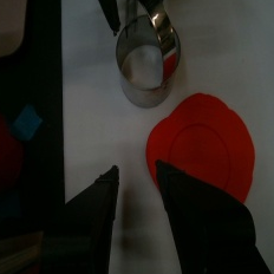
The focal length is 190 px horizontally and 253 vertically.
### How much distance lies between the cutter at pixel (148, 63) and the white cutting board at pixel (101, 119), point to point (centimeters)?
6.6 centimeters.

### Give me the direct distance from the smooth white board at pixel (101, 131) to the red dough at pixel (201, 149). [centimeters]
9.7 centimeters.

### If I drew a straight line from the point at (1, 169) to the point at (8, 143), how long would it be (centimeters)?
1.8 centimeters.

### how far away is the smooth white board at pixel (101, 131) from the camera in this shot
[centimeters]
18.4 centimeters.

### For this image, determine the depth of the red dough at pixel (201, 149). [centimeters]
17.0 centimeters.

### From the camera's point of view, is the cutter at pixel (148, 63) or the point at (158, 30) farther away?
The cutter at pixel (148, 63).

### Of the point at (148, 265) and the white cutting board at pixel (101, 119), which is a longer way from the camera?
The white cutting board at pixel (101, 119).

